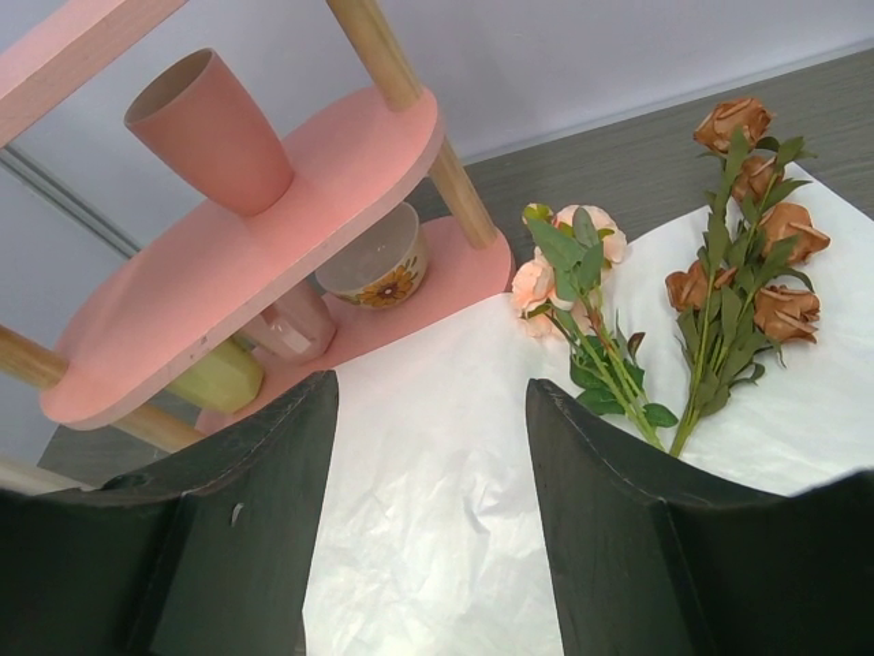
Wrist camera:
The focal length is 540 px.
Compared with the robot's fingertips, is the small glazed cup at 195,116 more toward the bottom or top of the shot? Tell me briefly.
The small glazed cup at 195,116 is closer to the top edge than the robot's fingertips.
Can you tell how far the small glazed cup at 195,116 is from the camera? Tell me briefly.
35.2 centimeters from the camera.
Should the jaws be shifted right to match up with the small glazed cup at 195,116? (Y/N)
N
